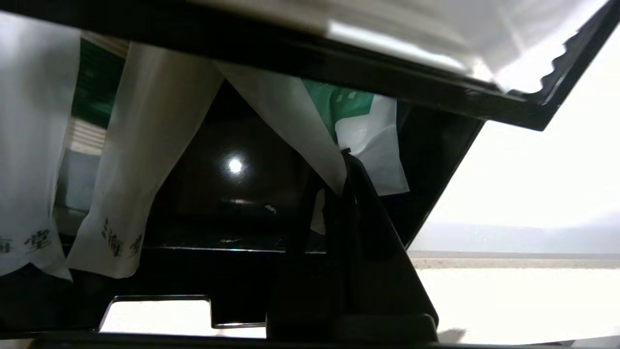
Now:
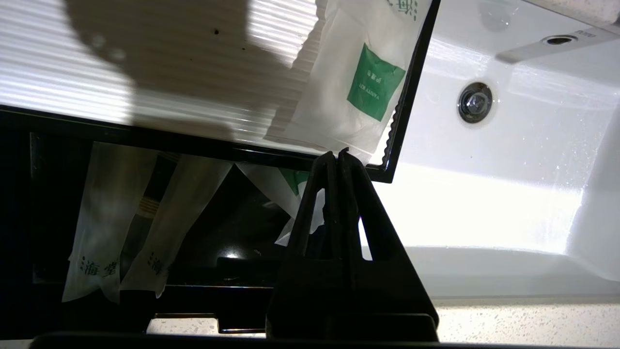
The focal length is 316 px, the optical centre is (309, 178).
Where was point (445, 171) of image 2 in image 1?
hidden
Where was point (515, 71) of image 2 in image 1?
out of view
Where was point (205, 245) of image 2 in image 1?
[193, 194]
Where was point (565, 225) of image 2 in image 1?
out of view
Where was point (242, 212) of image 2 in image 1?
[250, 149]
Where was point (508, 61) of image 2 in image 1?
out of view
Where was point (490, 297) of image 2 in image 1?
[543, 260]
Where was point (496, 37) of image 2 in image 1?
out of view
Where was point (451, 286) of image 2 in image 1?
[498, 243]
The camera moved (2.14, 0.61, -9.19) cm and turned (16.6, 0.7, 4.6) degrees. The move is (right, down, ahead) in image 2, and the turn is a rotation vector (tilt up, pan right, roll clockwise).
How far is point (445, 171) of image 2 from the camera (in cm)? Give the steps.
Same point in image 1: hidden, so can't triangulate
Depth by eye: about 45.4 cm
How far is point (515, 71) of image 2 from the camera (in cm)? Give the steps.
Same point in image 1: out of view, so can't triangulate
Depth by eye: about 42.3 cm
